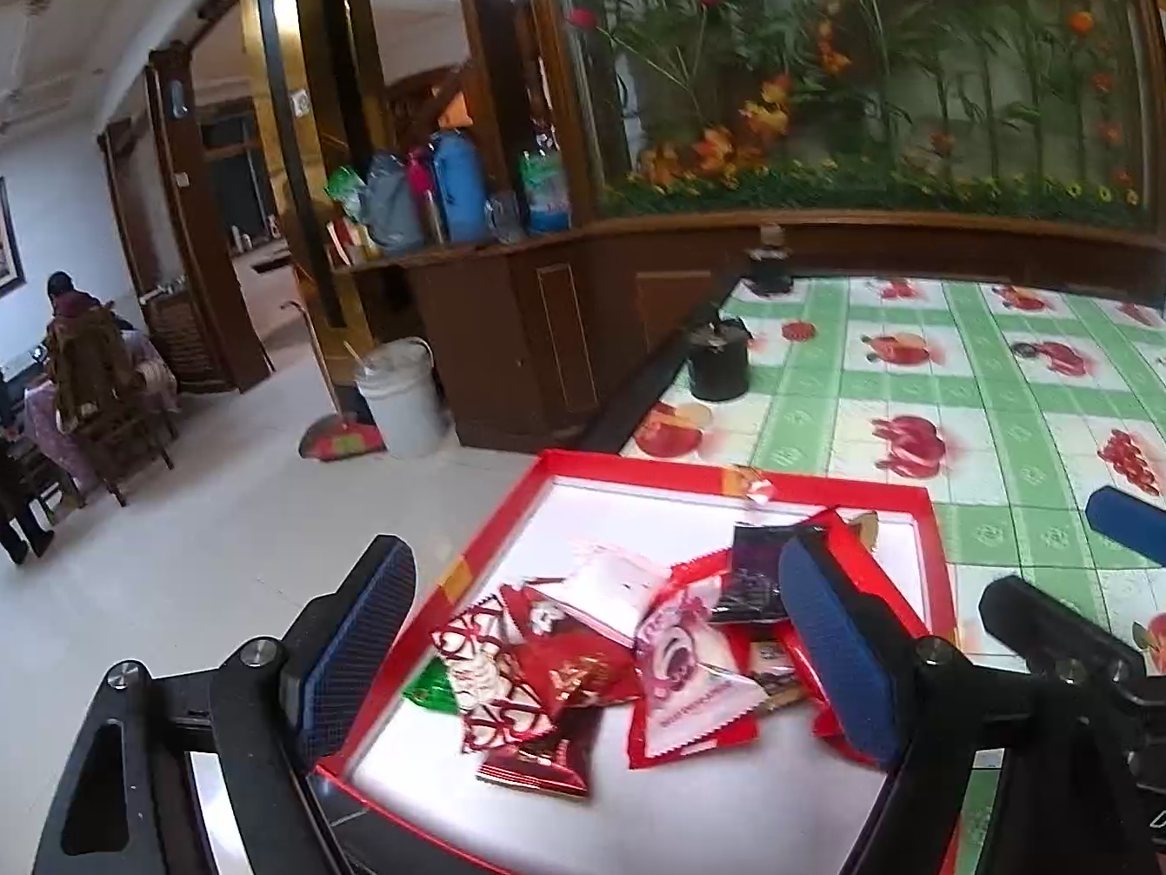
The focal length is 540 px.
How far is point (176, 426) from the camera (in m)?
2.793
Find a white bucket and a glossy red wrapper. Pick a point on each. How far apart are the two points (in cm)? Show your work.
White bucket: pixel (396, 376), depth ≈ 188.8 cm
Glossy red wrapper: pixel (570, 666), depth ≈ 20.7 cm
Gap across the image ≈ 74.5 cm
Depth gap = 188.8 − 20.7 = 168.1 cm
Distance = √(gap across the image² + depth gap²) = √(74.5² + 168.1²) = 183.9 cm
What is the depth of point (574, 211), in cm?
153.5
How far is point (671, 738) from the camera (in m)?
0.172
